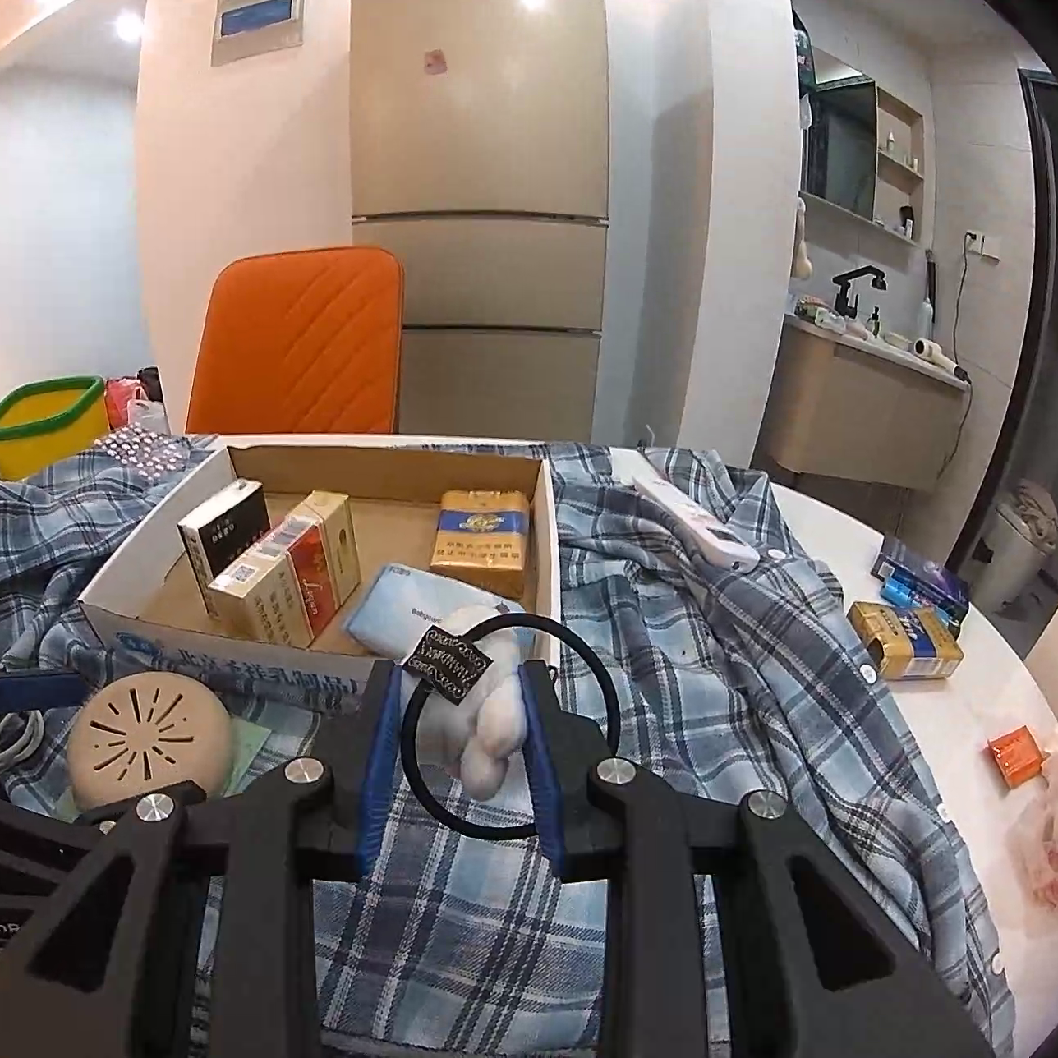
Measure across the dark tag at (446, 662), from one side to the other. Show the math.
Physical span ≈ 1.3 cm
Opposite edges: (431, 686), (463, 639)
Apparent span = sqrt((463 - 431)^2 + (686 - 639)^2) = 57 px
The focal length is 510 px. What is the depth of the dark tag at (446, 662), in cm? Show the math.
Depth = focal length * physical span / apparent span = 510 * 1.3 / 57 = 11.6 cm
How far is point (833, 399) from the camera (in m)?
1.029
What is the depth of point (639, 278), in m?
1.349
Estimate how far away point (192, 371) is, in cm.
157.5
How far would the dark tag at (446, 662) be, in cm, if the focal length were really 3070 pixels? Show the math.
Depth = focal length * physical span / apparent span = 3070 * 1.3 / 57 = 70.0 cm
